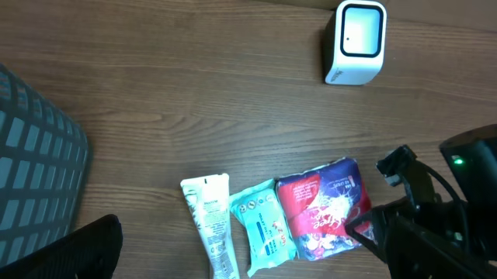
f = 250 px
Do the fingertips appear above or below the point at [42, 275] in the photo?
The fingertips appear above the point at [42, 275] in the photo.
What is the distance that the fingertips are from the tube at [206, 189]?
Around 30.1 cm, I'd say.
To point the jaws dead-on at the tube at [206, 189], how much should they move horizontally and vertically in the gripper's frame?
To center the tube at [206, 189] on the tool axis, the gripper moves 6.7 cm left and 16.5 cm down.
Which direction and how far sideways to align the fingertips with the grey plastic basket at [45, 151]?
21.8 cm left, more or less.
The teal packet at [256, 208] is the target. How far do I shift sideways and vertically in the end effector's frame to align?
The gripper should go 1.0 cm right and 19.3 cm down.
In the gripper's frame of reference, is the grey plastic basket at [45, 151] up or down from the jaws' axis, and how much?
You'd move 5.6 cm down.
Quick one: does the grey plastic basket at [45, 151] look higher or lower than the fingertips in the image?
In the image, the grey plastic basket at [45, 151] appears higher than the fingertips.
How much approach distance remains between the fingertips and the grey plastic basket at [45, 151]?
Looks like 16.3 cm.
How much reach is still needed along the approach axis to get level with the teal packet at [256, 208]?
The teal packet at [256, 208]: 23.0 cm.
